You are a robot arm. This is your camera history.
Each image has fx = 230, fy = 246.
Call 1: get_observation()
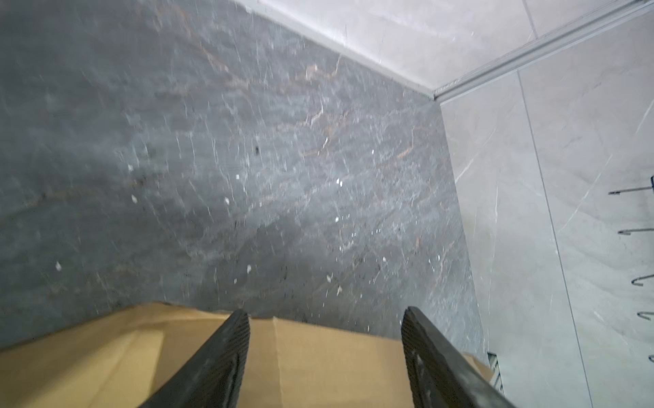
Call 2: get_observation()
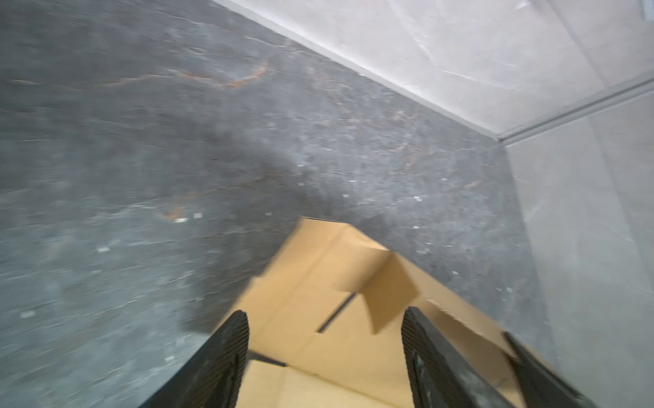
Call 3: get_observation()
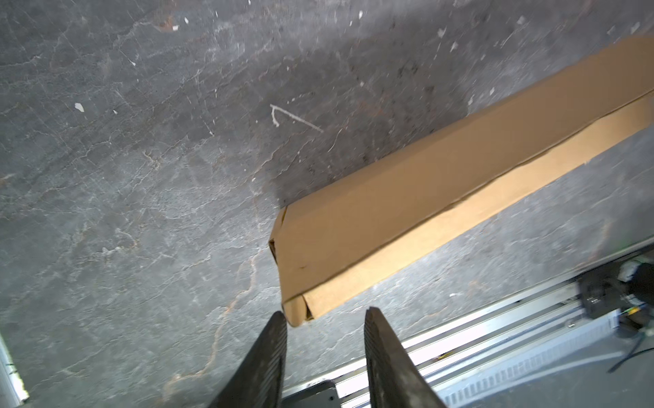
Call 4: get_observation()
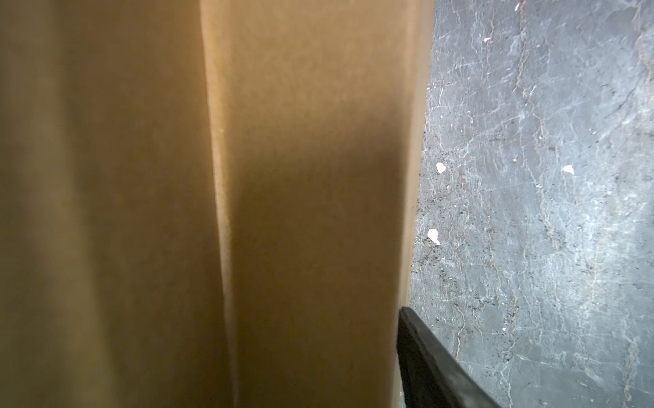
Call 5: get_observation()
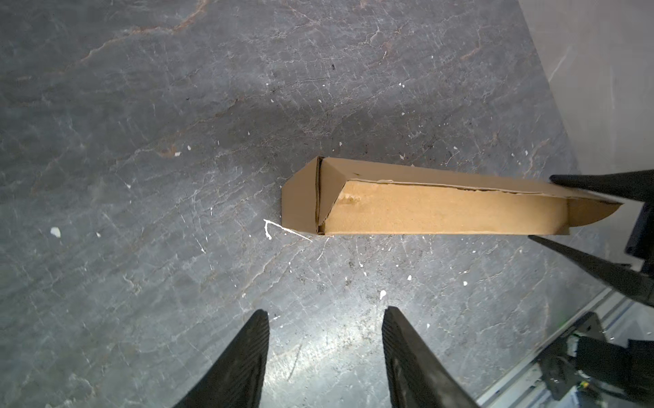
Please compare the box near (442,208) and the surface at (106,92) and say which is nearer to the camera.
the box near (442,208)
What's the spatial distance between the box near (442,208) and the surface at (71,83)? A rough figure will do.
Looks like 16 inches.
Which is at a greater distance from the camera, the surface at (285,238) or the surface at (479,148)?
The surface at (479,148), I'd say.
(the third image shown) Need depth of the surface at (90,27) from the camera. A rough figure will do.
Close to 10 inches.
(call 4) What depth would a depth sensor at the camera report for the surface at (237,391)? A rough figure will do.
About 3 inches from the camera.
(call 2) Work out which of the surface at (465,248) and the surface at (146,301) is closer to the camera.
The nearer one is the surface at (146,301).
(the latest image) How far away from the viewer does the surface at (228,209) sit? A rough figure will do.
11 inches.
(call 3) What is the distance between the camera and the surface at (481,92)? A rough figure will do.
Roughly 13 inches.
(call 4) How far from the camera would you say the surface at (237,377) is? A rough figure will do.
3 inches.
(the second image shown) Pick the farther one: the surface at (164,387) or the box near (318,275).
Looks like the box near (318,275).
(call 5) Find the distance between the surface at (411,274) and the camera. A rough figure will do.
Around 14 inches.
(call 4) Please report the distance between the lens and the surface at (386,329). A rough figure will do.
3 inches.
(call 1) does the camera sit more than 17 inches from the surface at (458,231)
yes
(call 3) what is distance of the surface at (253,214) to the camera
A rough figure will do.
11 inches or so.
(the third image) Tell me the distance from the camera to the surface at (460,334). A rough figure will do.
Around 14 inches.
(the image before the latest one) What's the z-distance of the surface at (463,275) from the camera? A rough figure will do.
Depth: 7 inches.
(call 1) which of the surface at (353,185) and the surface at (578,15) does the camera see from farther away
The surface at (578,15) lies farther out.
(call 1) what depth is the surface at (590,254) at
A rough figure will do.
Close to 21 inches.
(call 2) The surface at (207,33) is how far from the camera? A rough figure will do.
11 inches.
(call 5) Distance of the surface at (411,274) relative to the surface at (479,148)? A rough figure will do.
Around 11 inches.
